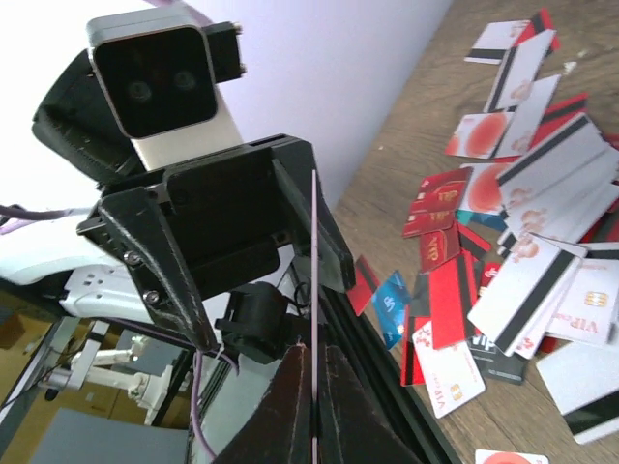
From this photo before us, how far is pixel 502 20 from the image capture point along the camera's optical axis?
1.570 feet

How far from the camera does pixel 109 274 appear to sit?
1.518ft

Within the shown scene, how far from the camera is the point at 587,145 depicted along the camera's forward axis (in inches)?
11.45

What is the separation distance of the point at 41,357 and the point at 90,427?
2.892m

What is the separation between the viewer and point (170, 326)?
6.25 inches

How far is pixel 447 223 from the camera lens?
1.328ft

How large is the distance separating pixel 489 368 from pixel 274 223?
21.3 cm

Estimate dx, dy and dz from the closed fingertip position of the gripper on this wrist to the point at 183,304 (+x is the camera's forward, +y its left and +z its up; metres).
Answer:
(0.026, 0.042, 0.011)

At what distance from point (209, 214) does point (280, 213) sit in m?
0.038

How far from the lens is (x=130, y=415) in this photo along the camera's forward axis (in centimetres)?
351.0

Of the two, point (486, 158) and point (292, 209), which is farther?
point (486, 158)

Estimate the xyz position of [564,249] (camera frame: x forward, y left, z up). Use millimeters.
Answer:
(267, -183, -13)

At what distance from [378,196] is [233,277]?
0.420 meters

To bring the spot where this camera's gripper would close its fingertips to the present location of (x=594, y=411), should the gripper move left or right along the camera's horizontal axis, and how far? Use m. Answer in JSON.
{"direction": "right", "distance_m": 0.167}

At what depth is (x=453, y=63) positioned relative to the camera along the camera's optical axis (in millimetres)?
547

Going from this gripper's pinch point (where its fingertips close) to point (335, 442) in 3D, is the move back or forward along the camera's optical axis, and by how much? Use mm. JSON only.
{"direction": "back", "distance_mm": 38}

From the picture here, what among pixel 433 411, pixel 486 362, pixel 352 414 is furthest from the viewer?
pixel 433 411

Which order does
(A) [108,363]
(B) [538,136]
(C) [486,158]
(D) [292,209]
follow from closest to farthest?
(D) [292,209]
(B) [538,136]
(C) [486,158]
(A) [108,363]

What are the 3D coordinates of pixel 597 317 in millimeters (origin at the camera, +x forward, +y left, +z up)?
(232, -180, -53)

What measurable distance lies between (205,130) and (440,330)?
28.0 centimetres

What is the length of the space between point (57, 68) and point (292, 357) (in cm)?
70.3

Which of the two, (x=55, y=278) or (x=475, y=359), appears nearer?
(x=475, y=359)

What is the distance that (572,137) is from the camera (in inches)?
12.08

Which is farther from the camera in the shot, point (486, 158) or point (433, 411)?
point (486, 158)

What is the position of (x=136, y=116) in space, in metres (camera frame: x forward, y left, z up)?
(0.153, 0.070, 0.047)

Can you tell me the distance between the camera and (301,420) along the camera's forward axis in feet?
0.204

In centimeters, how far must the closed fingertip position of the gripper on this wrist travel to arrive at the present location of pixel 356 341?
39.2
